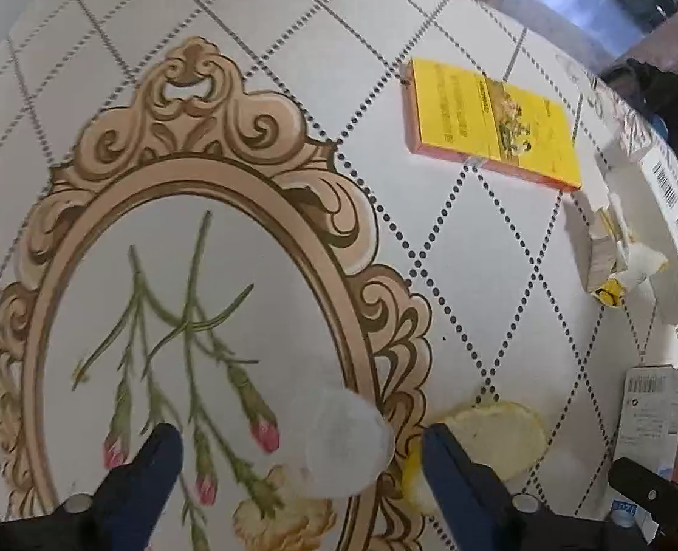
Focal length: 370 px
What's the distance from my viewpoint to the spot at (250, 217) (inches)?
5.9 inches
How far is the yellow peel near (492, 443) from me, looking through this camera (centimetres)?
15.5 centimetres
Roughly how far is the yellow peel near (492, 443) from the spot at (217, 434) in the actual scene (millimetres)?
127 millimetres
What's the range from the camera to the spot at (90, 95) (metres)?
0.145 metres
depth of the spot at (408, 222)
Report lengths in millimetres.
163 millimetres
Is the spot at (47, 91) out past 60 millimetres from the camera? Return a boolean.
True
